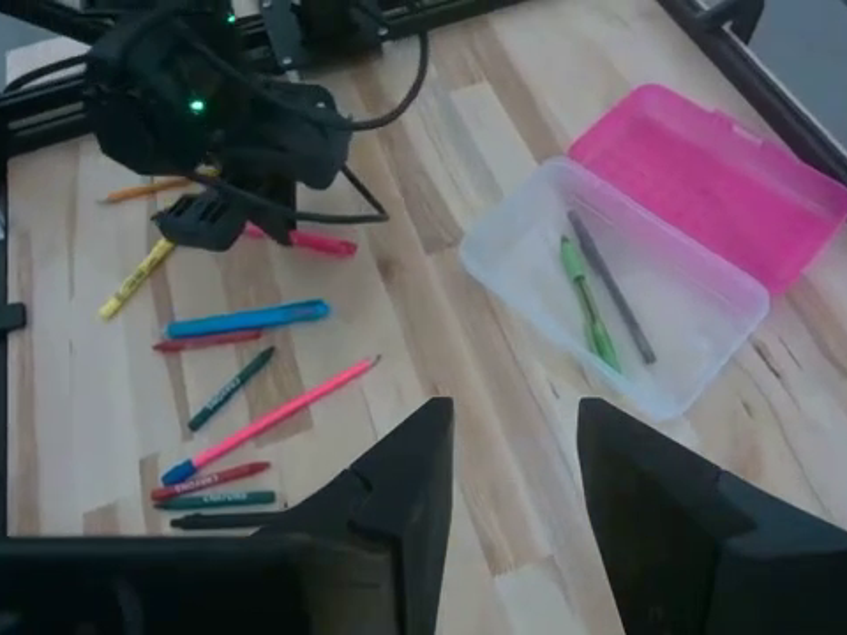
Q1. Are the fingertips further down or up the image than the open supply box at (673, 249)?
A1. down

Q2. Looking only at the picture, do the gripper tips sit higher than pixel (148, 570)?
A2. yes

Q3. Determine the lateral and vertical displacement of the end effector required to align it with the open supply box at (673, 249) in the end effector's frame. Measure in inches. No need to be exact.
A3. right by 6 / down by 2

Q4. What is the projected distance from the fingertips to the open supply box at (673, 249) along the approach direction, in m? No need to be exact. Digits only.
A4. 0.36

